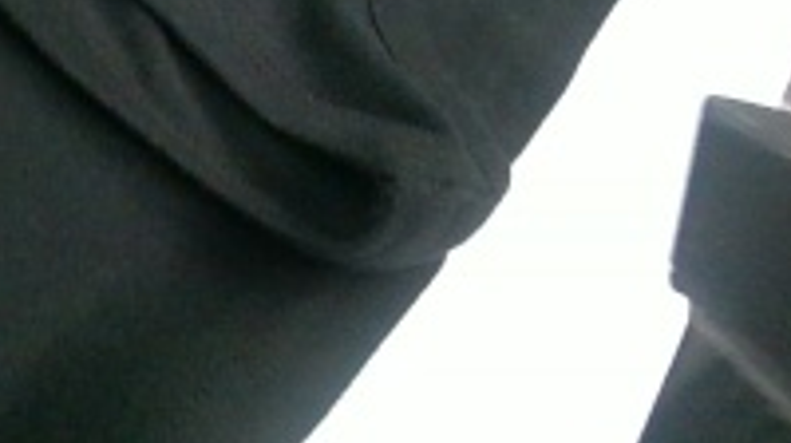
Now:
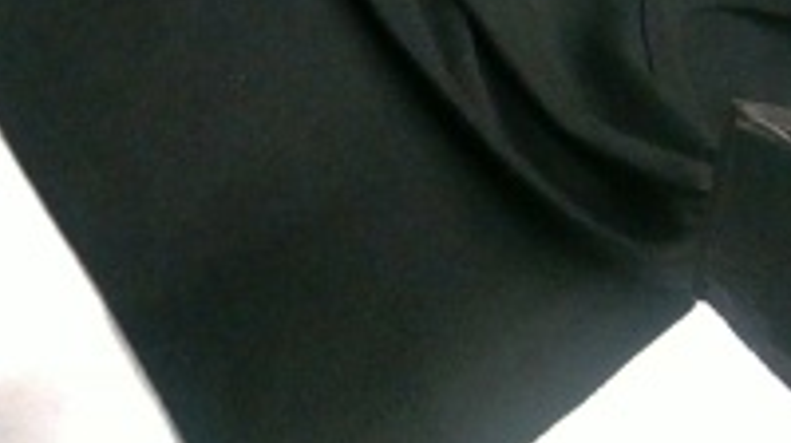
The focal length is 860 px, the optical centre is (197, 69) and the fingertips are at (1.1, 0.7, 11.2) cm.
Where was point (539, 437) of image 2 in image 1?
out of view
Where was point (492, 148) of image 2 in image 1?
[187, 169]
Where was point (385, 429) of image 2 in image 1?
out of view
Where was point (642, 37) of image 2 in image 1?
out of view
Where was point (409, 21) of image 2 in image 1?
[81, 45]
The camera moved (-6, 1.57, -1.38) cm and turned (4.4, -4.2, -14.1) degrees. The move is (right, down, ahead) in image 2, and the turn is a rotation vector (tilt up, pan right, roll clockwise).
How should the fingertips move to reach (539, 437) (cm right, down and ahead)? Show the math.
In image 1: out of view, so can't triangulate
Depth by eye: about 16.1 cm
Right of the camera = (x - centre x) * depth / focal length = (539 - 197) * 16.1 / 860 = 6.4 cm
Down from the camera = (y - centre y) * depth / focal length = (437 - 69) * 16.1 / 860 = 6.9 cm
Offset = (right, down, depth) - fingertips = (6.4, 6.9, 16.1) - (1.1, 0.7, 11.2) = (5.3, 6.2, 4.9) cm
Is that point where the fingertips would close? no
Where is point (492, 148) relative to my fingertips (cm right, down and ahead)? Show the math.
In image 1: (187, 169)
Lens distortion: small
Corrected for the turn = (187, 169) rotated by (-4.4, 4.2, 14.1) degrees = (217, 238)
Disparity in x = 217 - 492 = -275 px
Pixels from centre = 217 - 197 = 20 px
Depth = (focal length * move right - pixels from centre * move ahead) / disparity = (860 * (-6) - 20 * (-1.38)) / (-275) = (-5160 - (-27.6)) / (-275) = -5132.4 / (-275) = 18.7 cm
Right of the camera = (x - centre x) * depth / focal length = (492 - 197) * 18.7 / 860 = 6.4 cm
Down from the camera = (y - centre y) * depth / focal length = (148 - 69) * 18.7 / 860 = 1.7 cm
Offset = (right, down, depth) - fingertips = (6.4, 1.7, 18.7) - (1.1, 0.7, 11.2) = (5.3, 1.0, 7.5) cm
Is that point where the fingertips would close? no
